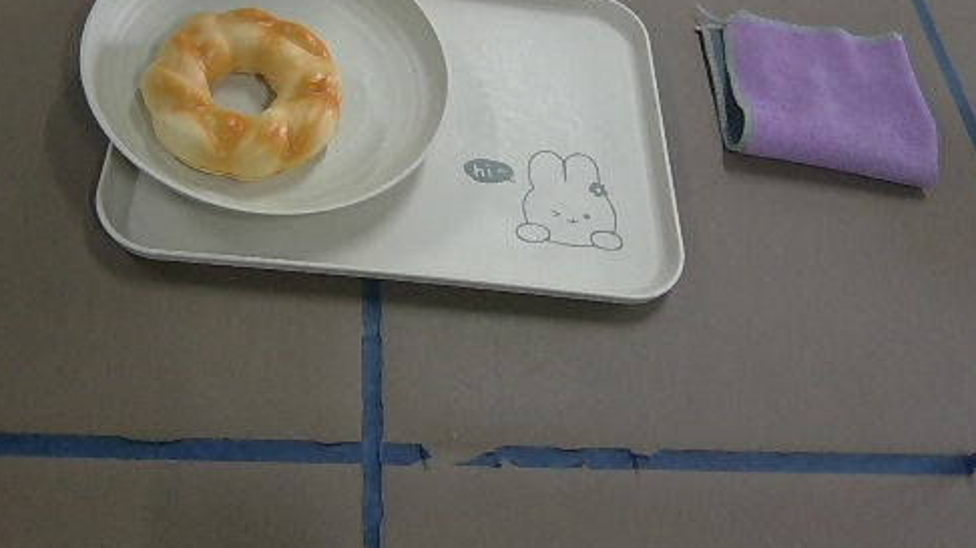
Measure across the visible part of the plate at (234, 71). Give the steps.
Real size: about 19.7 cm
Endpoints: (81, 71), (446, 71)
Apparent size = 446 - 81 = 365 px
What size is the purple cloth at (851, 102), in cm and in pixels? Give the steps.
Real size: about 13.5 cm
Endpoints: (714, 84), (931, 113)
Apparent size = sqrt((931 - 714)^2 + (113 - 84)^2) = 219 px
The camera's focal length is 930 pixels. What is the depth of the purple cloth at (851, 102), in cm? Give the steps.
Distance = focal length * real size / apparent size = 930 * 13.5 / 219 = 57.3 cm
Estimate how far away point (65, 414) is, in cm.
41.3
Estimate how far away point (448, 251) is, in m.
0.492
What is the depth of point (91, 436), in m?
0.410
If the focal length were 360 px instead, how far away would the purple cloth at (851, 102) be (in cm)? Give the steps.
Distance = focal length * real size / apparent size = 360 * 13.5 / 219 = 22.2 cm
